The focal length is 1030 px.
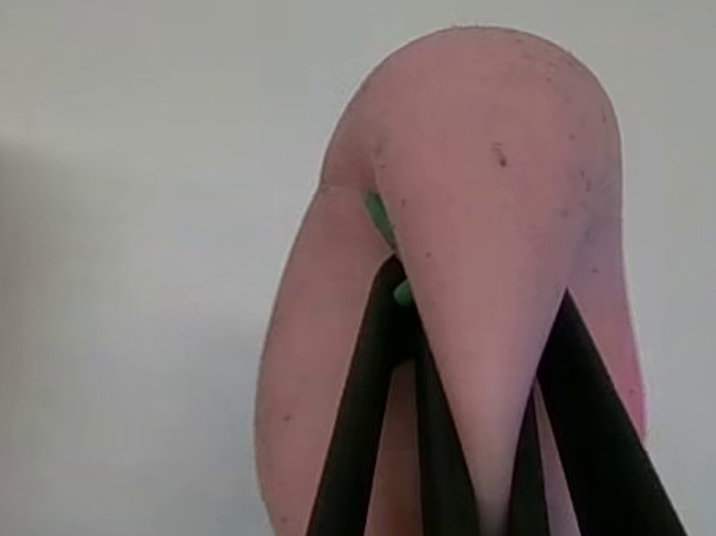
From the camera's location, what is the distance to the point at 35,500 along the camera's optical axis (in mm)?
251

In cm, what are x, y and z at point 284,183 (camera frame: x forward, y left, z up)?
(27.5, 1.9, 2.2)

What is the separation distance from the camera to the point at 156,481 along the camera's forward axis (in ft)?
0.83

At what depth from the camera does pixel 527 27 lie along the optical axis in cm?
29.2

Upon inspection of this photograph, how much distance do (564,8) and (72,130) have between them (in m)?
0.14

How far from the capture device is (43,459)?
0.25 metres

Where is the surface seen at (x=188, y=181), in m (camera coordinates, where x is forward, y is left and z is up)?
(0.273, 0.045, 0.023)

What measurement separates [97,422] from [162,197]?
61mm

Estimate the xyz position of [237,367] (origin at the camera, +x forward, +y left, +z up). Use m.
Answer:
(0.263, 0.031, -0.026)

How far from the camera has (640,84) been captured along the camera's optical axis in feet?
0.95

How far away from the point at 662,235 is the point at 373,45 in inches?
3.75

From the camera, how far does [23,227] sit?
26.6 cm

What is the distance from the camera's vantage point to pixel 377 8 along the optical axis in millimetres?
289

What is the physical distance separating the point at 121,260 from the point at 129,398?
0.118ft

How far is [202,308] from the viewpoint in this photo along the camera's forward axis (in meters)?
0.27

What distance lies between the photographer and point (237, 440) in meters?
0.26
